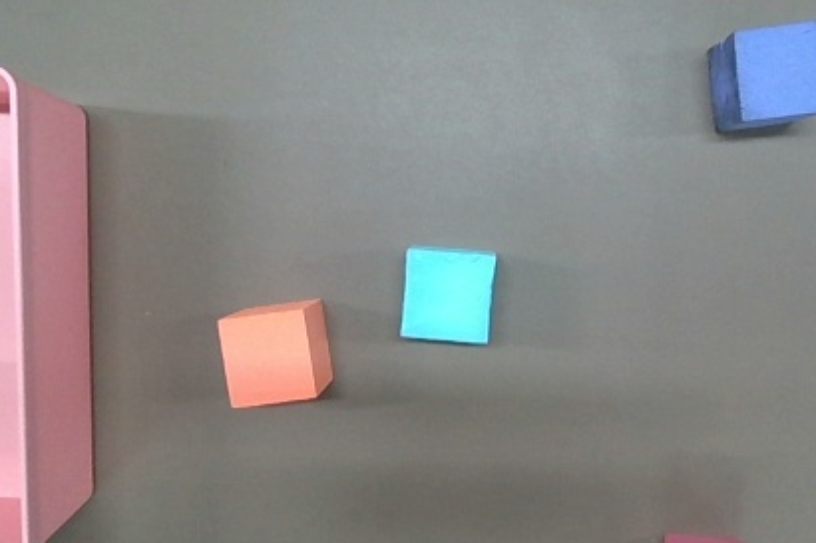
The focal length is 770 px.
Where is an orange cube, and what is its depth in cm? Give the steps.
Position in the image: (275, 355)
Endpoints: (224, 362), (328, 347)
Apparent size = sqrt((328 - 224)**2 + (362 - 347)**2) = 105 px
True size ~ 7.3 cm
Distance = focal length * true size / apparent size = 770 * 7.3 / 105 = 53.5 cm
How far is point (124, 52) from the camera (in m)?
0.56
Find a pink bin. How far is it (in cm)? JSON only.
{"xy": [58, 317], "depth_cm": 52.6}
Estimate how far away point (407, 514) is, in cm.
59.7
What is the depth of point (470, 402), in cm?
58.7
